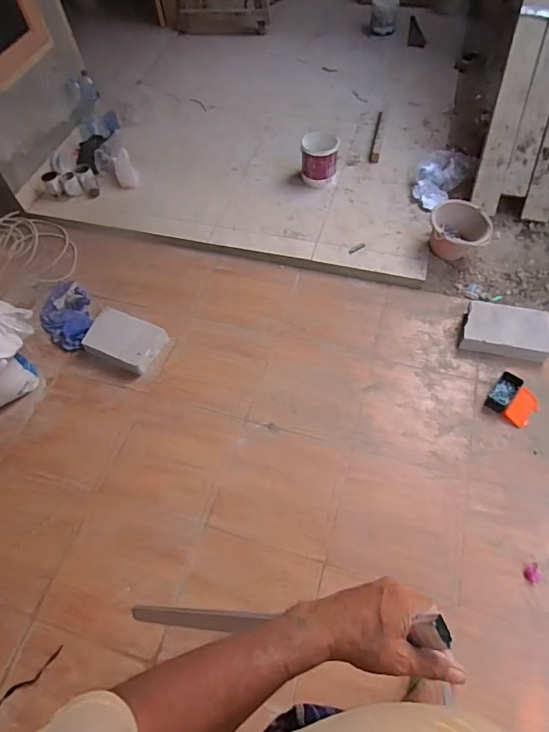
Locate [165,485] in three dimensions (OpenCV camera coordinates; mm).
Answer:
(-366, 401, 1521)

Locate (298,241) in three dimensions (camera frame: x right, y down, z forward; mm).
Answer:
(108, -565, 2065)

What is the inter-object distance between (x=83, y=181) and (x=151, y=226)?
1.519 ft

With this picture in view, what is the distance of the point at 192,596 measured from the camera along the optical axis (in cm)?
135.4

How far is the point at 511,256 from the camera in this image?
77.71 inches

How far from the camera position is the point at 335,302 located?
192.9 centimetres

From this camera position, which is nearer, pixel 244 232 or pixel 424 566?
pixel 424 566

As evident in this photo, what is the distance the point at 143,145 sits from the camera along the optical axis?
2294 millimetres

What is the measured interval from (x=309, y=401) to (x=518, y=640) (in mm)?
941

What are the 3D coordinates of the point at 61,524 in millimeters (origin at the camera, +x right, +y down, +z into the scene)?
(-686, 510, 1462)

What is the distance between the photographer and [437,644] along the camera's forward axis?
435mm

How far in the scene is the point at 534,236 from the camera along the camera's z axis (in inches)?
79.13

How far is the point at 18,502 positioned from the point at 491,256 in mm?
2079

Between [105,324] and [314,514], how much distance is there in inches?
43.39

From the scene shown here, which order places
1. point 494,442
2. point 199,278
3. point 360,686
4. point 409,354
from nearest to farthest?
1. point 360,686
2. point 494,442
3. point 409,354
4. point 199,278

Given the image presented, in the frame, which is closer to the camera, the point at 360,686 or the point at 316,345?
the point at 360,686

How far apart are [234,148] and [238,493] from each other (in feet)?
6.082

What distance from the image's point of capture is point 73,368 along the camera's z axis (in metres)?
1.806

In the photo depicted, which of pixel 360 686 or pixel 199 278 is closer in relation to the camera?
pixel 360 686

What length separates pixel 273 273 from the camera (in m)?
1.998

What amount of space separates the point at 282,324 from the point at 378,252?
54.8 cm

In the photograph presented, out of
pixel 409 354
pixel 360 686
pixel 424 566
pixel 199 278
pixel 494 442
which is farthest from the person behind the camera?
pixel 199 278

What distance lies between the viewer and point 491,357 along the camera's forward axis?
5.601ft
